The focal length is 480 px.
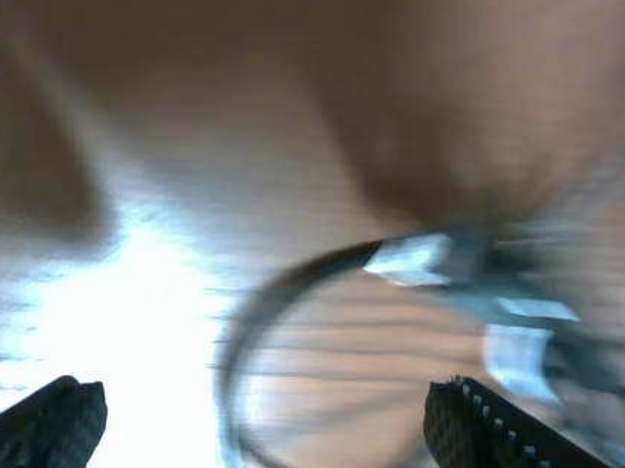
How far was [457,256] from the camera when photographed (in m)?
0.151

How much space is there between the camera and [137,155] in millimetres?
107

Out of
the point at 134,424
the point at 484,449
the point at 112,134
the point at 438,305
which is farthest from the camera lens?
the point at 438,305

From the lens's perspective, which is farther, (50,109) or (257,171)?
(257,171)

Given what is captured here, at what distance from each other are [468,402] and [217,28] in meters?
0.091

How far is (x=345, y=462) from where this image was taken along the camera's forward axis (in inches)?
6.74

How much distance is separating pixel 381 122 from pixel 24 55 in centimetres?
8.3

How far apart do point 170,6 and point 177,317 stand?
3.00 inches

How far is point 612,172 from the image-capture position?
0.160 m

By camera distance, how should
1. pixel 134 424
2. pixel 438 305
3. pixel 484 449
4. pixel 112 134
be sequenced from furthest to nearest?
1. pixel 438 305
2. pixel 134 424
3. pixel 112 134
4. pixel 484 449

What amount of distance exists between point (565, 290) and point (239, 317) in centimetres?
11.5

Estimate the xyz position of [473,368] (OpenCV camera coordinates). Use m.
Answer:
(0.056, 0.047, 0.174)

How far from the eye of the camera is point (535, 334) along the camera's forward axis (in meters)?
0.178

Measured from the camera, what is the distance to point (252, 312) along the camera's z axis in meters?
0.134

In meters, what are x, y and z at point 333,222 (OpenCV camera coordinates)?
(0.005, -0.003, 0.132)

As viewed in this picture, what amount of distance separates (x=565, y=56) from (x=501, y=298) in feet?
0.247

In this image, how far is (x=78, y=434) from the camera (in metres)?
0.090

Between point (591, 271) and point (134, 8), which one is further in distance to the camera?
point (591, 271)

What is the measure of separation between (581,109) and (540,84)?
1.8 centimetres

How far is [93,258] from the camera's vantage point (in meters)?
0.112

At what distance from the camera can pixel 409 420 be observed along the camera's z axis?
0.569ft

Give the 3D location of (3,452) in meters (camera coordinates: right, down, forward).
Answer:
(-0.044, 0.031, 0.064)

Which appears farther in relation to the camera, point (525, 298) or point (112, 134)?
point (525, 298)
